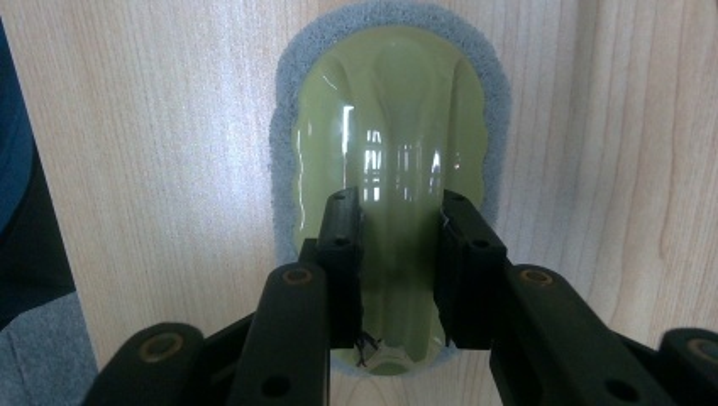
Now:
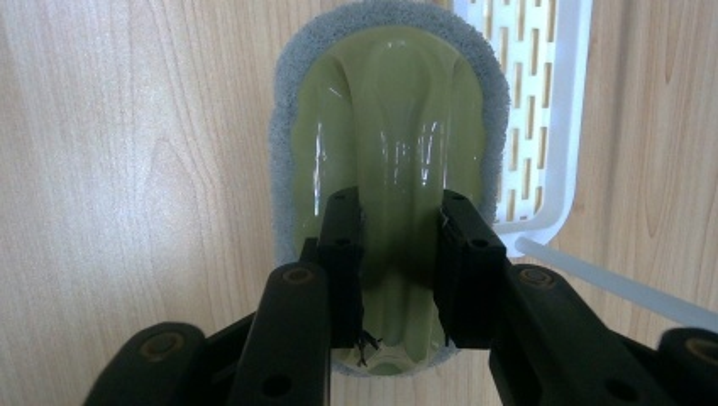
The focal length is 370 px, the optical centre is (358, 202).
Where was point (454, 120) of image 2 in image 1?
moved
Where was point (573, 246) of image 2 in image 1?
out of view
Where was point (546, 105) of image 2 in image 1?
out of view
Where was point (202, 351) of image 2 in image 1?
on the gripper
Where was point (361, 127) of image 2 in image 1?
moved
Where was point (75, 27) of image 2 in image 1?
out of view
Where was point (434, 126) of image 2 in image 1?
moved
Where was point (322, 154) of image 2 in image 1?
moved
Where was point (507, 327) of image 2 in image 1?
on the gripper
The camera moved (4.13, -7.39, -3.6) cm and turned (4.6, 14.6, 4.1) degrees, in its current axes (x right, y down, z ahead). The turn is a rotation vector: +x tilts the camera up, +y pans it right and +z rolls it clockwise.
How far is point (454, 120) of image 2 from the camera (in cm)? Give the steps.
Same point in image 1: it moved, so can't triangulate
Estimated depth ~ 10.5 cm
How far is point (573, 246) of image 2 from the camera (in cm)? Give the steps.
Same point in image 1: out of view, so can't triangulate
Estimated depth ~ 22.9 cm
